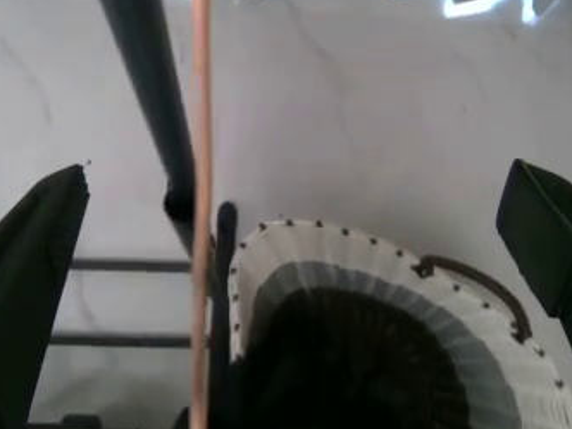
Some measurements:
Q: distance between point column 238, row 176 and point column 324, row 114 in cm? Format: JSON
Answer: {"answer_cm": 23.1}
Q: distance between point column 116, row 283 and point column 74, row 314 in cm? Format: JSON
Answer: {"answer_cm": 9.6}
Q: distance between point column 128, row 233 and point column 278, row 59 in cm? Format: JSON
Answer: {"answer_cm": 49.6}
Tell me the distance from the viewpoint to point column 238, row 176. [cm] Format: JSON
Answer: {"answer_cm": 114.6}
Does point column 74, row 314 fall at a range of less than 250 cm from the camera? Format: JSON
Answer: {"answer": true}
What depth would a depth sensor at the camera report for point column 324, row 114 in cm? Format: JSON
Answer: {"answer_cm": 119.5}
